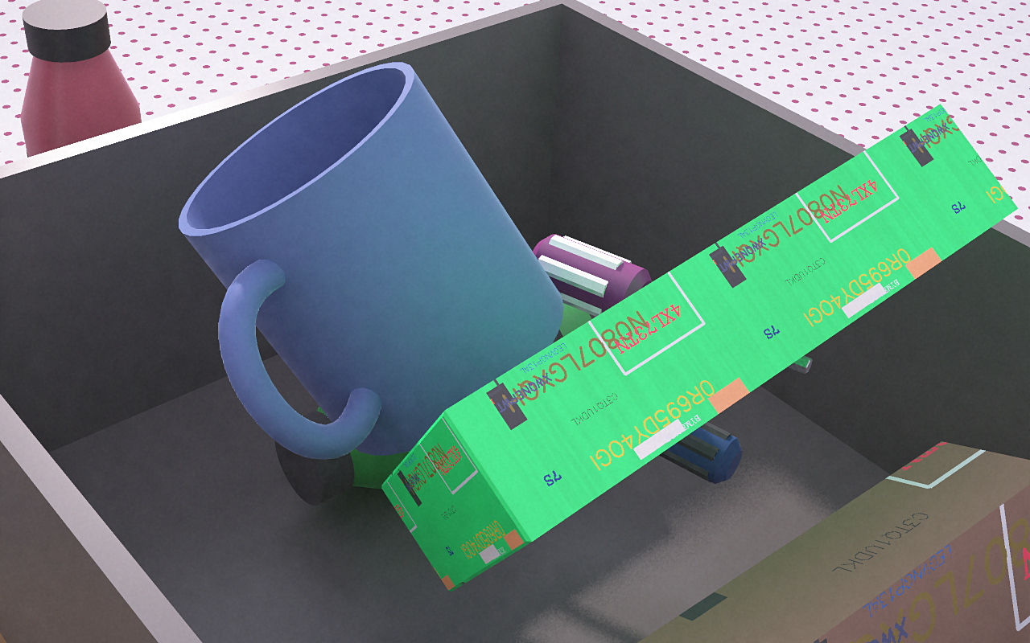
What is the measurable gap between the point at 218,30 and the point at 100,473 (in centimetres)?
233.5

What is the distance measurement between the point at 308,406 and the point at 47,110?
0.485ft

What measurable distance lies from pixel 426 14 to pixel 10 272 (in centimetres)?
242.6

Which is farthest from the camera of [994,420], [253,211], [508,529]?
[994,420]

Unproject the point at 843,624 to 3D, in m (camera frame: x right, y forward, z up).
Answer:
(0.081, 0.343, -0.075)

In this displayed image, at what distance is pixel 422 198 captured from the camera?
392mm

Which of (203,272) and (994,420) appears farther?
(203,272)

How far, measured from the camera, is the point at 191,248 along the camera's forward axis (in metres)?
0.513

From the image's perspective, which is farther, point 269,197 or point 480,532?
point 269,197

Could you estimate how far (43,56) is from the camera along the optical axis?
20.04 inches

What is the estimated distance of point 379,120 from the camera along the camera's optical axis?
44.8 centimetres

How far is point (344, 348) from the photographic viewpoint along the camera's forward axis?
401 millimetres

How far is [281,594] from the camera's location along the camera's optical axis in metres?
0.466

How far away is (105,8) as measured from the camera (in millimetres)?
517

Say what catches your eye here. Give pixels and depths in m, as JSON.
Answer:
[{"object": "box", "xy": [688, 346], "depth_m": 0.338}]

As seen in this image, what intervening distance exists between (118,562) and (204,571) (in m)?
0.159

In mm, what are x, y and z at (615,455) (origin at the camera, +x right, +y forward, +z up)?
(23, 324, -31)

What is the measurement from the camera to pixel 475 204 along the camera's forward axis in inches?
16.09
